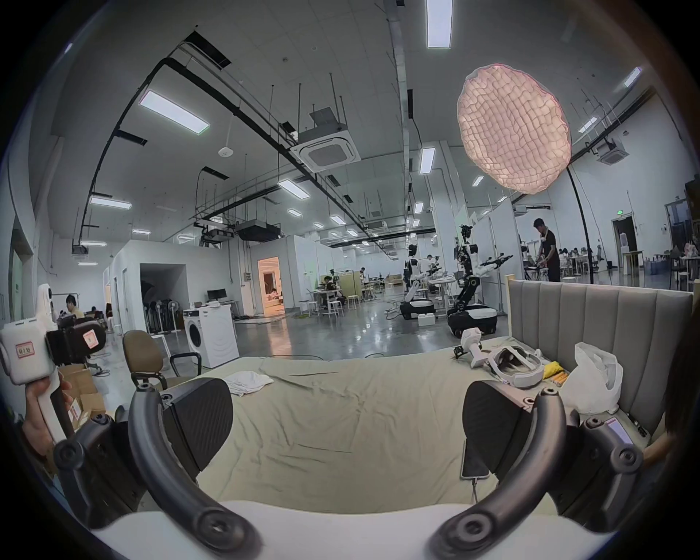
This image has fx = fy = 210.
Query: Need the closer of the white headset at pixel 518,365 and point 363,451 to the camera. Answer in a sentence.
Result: Pretty sure it's point 363,451.
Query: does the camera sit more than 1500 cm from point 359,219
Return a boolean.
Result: False
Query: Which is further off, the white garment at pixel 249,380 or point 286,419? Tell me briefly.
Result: Farther: the white garment at pixel 249,380
